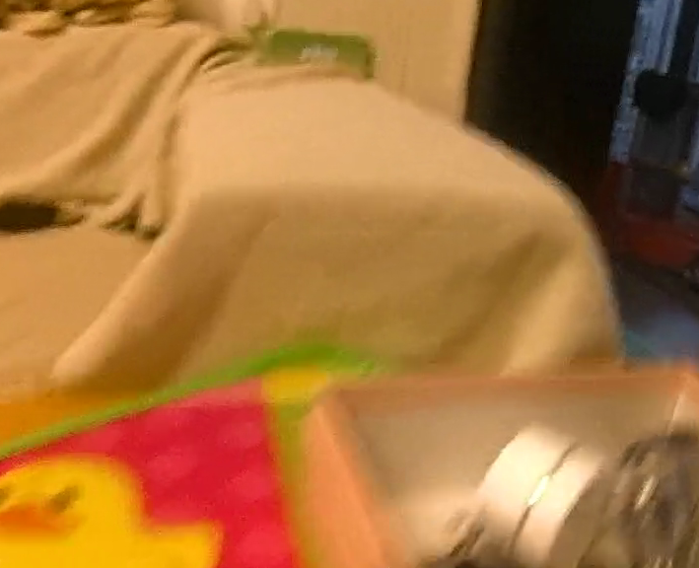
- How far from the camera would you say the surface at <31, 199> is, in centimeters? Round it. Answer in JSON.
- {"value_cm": 92}
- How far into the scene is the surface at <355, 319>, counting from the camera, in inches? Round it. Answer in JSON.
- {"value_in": 18}
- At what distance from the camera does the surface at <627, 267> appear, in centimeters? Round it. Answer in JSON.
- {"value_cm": 260}
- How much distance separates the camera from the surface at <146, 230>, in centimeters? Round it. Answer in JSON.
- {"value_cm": 93}
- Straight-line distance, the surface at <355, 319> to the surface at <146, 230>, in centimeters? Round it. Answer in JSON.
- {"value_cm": 56}
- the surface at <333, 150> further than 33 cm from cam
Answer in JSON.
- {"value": true}
